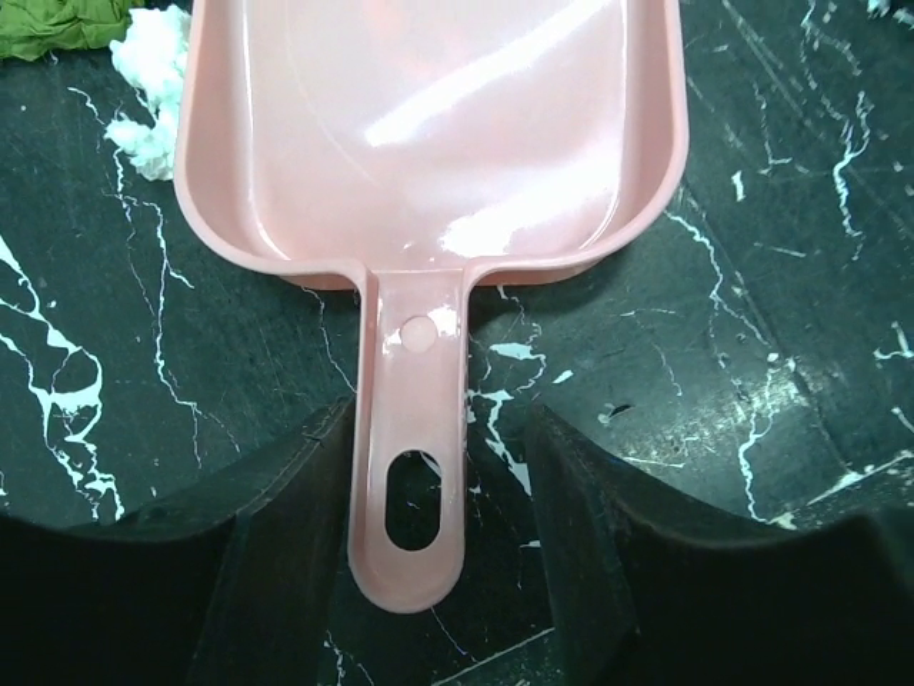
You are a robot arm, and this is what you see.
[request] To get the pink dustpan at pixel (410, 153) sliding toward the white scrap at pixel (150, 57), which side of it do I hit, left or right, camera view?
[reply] right
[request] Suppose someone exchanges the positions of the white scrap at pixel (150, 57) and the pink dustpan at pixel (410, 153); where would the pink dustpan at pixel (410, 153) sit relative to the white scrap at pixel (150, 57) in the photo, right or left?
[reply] left
